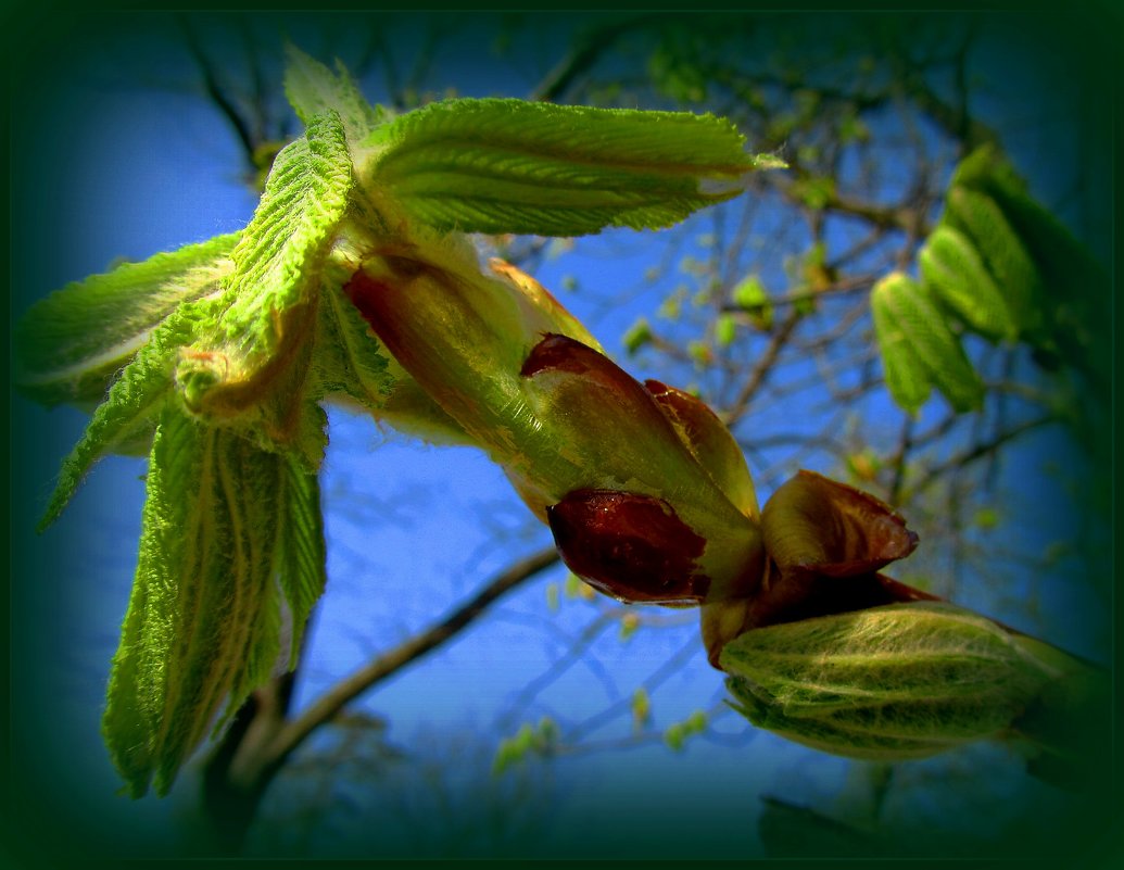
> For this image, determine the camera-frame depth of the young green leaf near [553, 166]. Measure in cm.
11.1 centimeters.
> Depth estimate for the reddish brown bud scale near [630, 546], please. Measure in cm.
10.6 centimeters.
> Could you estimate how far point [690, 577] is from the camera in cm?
10.9 centimeters.
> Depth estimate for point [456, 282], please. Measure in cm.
11.1 centimeters.
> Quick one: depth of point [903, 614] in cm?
10.7 centimeters.
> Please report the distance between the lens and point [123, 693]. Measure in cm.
10.5 centimeters.
